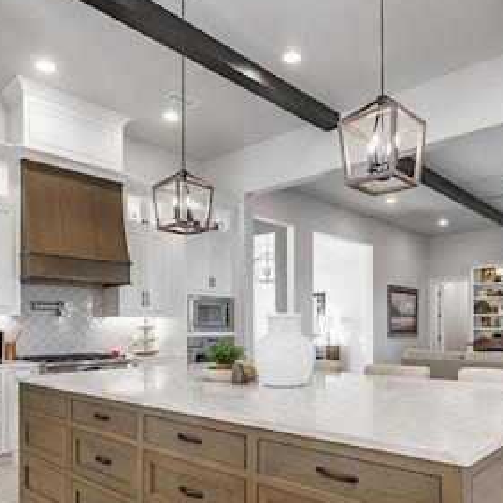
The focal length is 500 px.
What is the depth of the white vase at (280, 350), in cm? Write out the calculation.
Edges: (283, 313), (283, 387)
Physical span: about 35.7 cm
Span in the image = 387 - 313 = 74 px
Distance from the camera = focal length * physical span / span in the image = 500 * 35.7 / 74 = 241.2 cm
